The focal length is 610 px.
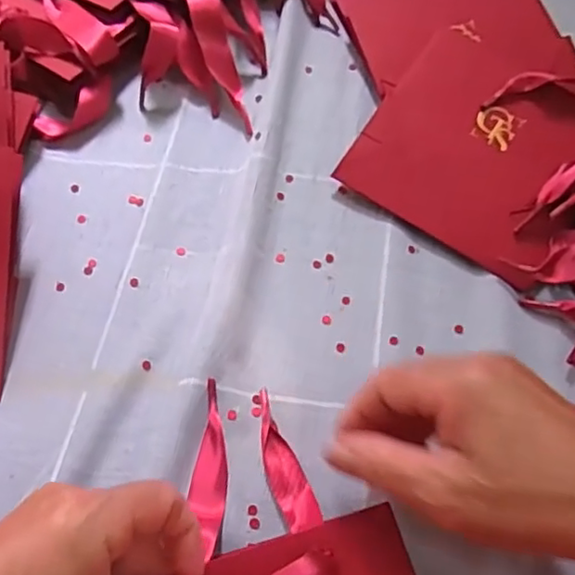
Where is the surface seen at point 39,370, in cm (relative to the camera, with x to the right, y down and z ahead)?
(-14.2, 4.8, 33.5)

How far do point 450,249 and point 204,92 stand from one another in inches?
7.87

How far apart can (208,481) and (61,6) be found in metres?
0.351

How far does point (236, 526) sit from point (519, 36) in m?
0.393

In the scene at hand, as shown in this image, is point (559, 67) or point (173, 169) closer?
point (173, 169)

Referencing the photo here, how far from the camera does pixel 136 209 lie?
395 millimetres

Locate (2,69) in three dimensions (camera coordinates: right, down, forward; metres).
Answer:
(-0.180, -0.134, 0.388)

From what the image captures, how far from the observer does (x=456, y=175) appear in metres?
0.407

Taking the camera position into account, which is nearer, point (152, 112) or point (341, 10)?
point (152, 112)

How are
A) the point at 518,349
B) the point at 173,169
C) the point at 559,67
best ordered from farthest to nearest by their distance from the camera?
the point at 559,67, the point at 173,169, the point at 518,349

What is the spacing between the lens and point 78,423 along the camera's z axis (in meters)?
0.317

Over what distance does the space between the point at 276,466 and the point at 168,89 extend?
0.281 m

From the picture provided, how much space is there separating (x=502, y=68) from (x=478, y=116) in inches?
2.14

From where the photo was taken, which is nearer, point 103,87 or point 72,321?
point 72,321

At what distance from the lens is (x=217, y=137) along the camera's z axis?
1.404 ft

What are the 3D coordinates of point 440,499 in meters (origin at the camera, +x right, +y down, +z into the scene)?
(0.058, 0.082, 0.232)

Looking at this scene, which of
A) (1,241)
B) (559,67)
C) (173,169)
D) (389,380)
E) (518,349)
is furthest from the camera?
(559,67)

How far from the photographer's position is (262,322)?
36.0 centimetres

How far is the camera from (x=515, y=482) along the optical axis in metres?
0.222

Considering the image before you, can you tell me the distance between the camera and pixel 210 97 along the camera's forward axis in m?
0.441

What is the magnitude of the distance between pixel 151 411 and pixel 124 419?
0.015 m

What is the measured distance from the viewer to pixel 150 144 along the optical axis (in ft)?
1.391

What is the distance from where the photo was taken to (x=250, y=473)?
315mm
